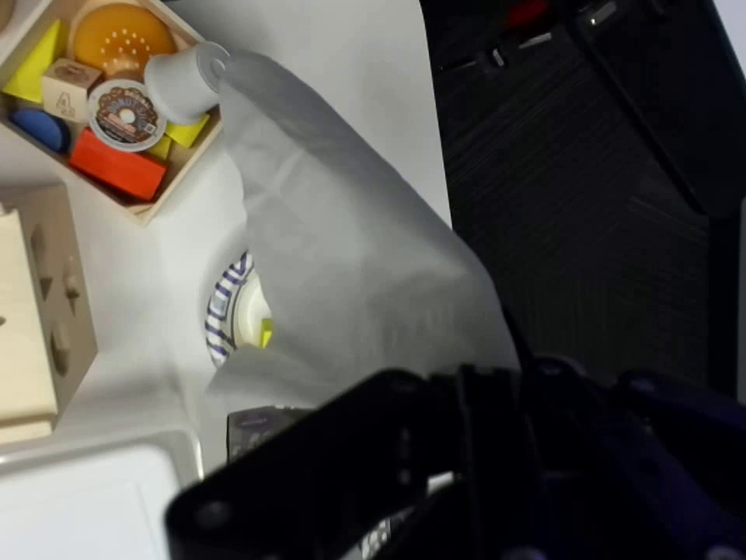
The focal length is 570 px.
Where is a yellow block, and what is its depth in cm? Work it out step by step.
Location: (22, 86)
Opposite edges: (20, 97), (67, 33)
Apparent size = √((67 - 20)² + (97 - 33)²) = 79 px
True size ≈ 5.5 cm
Depth = focal length × true size / apparent size = 570 × 5.5 / 79 = 39.7 cm
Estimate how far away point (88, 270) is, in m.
0.455
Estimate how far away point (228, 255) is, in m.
0.482
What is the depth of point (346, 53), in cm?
47.0
